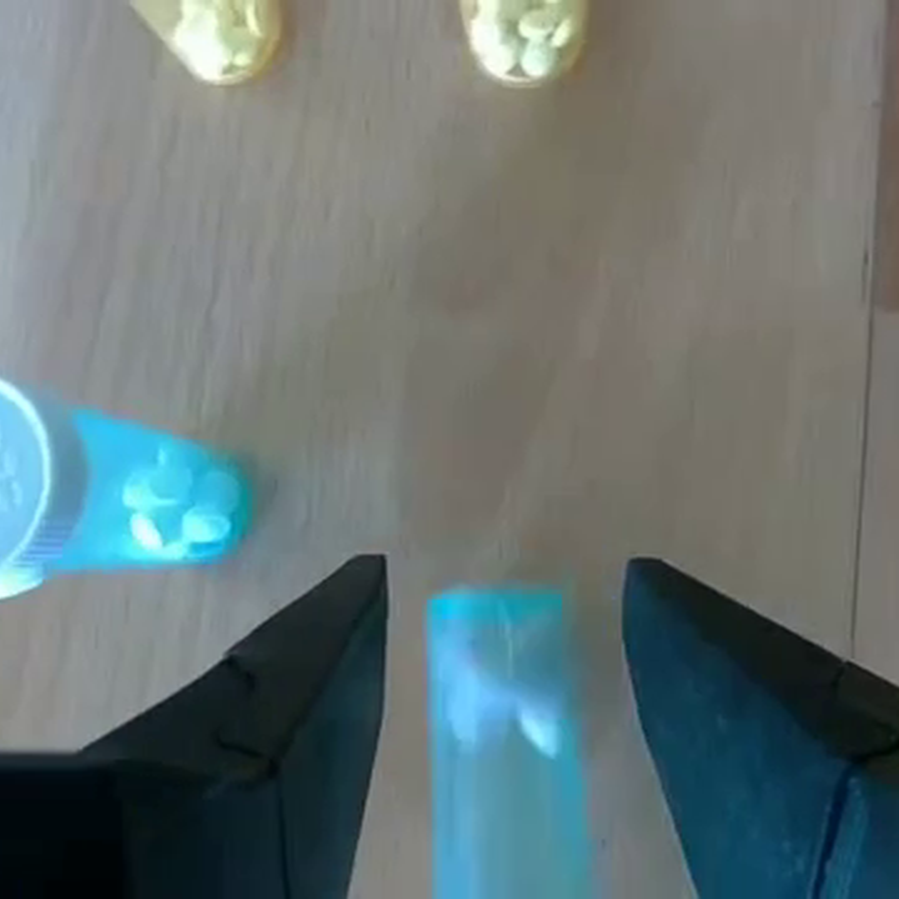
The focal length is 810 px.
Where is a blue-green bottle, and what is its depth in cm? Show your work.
Pixel: (505, 700)
Opposite edges: (431, 745), (581, 740)
Size in pixels = √((581 − 431)² + (745 − 740)²) = 150 px
Physical size ≈ 2.5 cm
Depth = focal length × physical size ÷ size in pixels = 810 × 2.5 ÷ 150 = 13.5 cm
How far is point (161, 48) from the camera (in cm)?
16.5
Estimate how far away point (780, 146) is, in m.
0.140
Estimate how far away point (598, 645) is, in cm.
13.7
